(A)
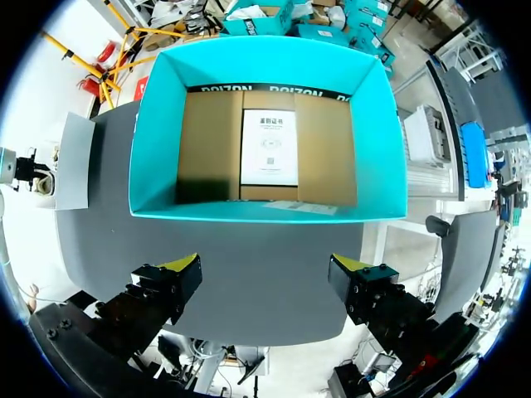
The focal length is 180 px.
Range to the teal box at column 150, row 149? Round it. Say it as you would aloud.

twenty-three centimetres

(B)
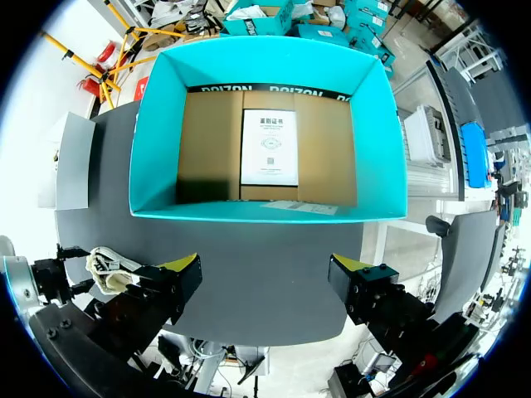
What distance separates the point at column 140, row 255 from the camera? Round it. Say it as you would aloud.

thirty-five centimetres

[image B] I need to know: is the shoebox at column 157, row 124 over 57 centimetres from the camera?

no

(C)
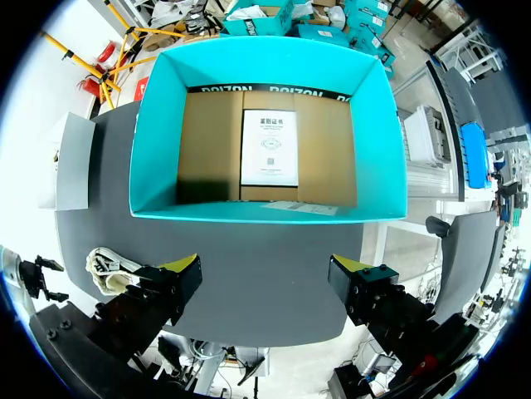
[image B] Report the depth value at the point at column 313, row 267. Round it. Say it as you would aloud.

thirty-five centimetres

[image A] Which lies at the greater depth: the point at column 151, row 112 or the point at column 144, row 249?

the point at column 144, row 249

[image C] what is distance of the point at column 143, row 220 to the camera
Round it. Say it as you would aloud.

thirty-five centimetres

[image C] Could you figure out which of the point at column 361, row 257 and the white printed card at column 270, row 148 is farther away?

the point at column 361, row 257

